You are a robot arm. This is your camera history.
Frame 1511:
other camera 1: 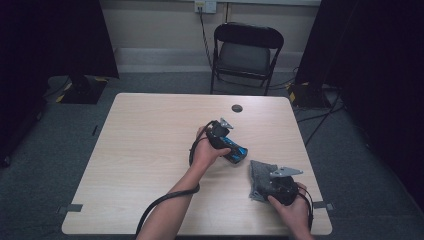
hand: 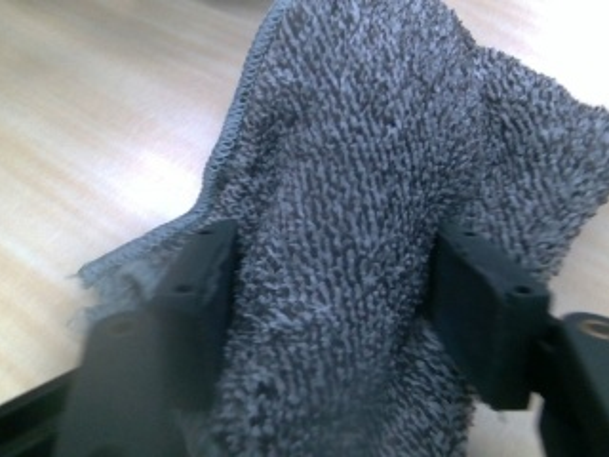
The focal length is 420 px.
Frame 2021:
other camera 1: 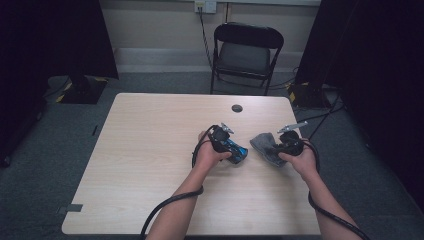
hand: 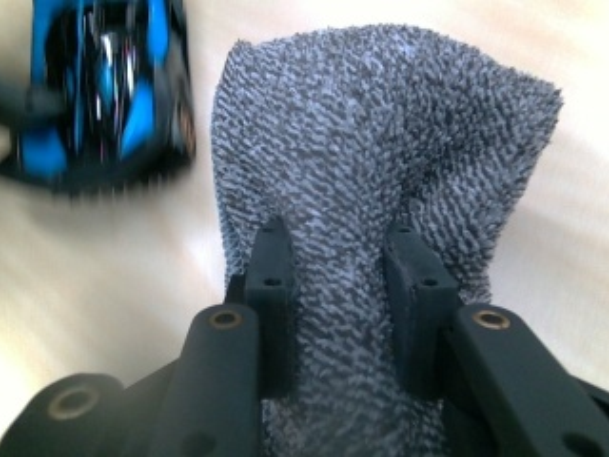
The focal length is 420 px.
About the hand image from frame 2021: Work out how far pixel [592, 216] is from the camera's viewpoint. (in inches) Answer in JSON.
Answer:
{"value_in": 6.0}
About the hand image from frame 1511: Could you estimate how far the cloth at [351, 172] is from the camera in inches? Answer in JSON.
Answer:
{"value_in": 3.5}
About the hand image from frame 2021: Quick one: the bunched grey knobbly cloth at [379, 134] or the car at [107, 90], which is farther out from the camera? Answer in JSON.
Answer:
{"value": "car"}
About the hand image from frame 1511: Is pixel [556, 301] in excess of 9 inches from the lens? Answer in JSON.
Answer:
{"value": false}
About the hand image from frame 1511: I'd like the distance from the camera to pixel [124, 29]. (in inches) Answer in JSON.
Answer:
{"value_in": 6.0}
